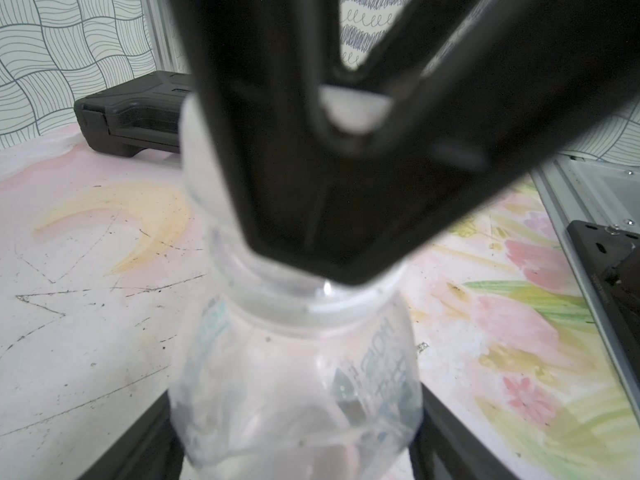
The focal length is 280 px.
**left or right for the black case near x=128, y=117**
Left.

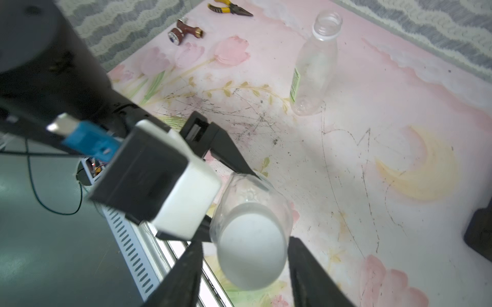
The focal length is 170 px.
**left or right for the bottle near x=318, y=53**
Right.

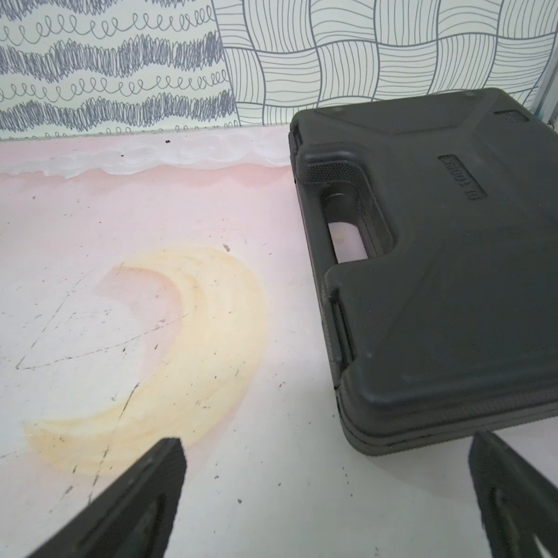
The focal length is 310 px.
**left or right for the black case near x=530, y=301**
Right.

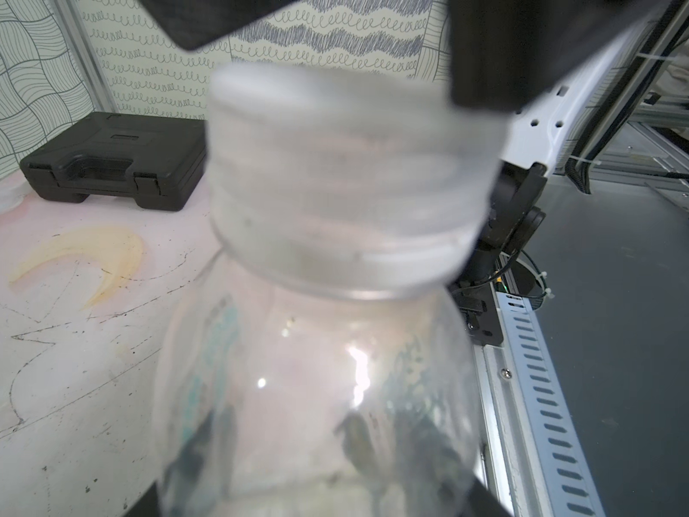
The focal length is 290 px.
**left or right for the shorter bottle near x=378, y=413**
Right.

